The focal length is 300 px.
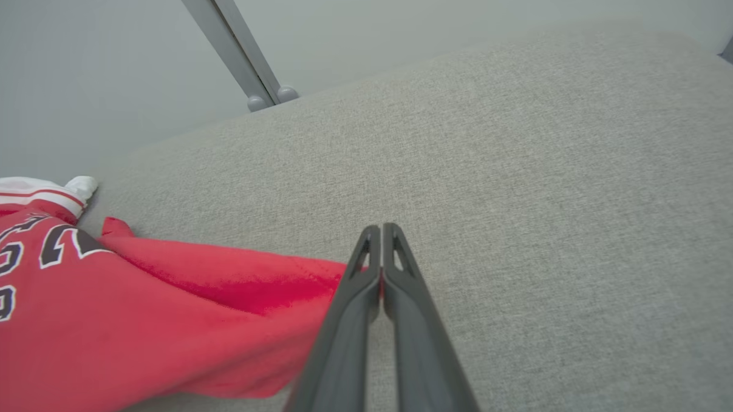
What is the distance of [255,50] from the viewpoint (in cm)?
55.0

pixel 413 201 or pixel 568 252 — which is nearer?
pixel 568 252

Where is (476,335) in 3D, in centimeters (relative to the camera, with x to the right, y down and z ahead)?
(5.6, 6.6, 14.9)

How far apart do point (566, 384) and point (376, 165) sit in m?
0.172

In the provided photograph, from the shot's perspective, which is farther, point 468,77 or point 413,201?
point 468,77

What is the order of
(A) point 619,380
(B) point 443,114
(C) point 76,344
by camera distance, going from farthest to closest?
(B) point 443,114 > (C) point 76,344 > (A) point 619,380

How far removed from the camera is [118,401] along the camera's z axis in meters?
0.132

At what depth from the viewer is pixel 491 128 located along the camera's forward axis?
22.7 centimetres

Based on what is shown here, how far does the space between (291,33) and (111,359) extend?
537 millimetres

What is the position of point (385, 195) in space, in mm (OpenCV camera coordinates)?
(15, -8, 213)

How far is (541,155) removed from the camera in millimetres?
202

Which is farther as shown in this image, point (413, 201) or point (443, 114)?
point (443, 114)

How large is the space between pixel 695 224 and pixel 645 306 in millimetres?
61

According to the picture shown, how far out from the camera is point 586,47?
0.873 feet

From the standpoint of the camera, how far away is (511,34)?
317 millimetres

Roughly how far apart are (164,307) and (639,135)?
1.032 feet

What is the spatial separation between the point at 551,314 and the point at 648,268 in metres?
0.057

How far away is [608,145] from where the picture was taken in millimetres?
196

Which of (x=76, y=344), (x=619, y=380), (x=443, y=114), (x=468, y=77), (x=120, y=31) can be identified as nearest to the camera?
(x=619, y=380)

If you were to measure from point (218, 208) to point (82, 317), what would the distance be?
10.9 cm

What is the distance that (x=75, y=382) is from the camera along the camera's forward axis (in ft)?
0.465

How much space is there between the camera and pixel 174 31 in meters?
0.512

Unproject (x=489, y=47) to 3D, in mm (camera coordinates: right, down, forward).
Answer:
(125, -162, 301)
